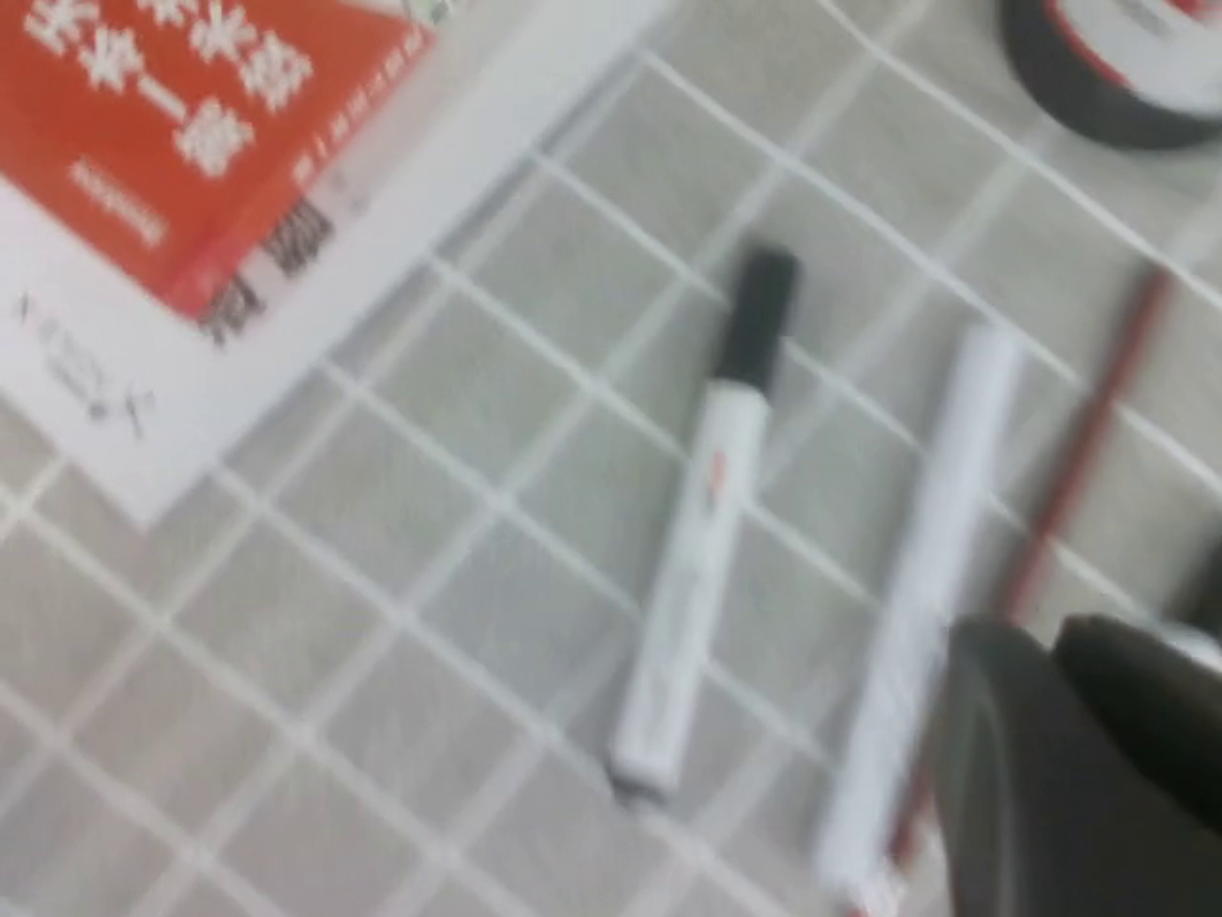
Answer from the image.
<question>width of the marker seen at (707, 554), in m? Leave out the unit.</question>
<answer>0.02</answer>
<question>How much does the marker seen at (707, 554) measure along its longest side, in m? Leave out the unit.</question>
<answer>0.14</answer>
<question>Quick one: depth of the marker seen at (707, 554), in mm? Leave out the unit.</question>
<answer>295</answer>
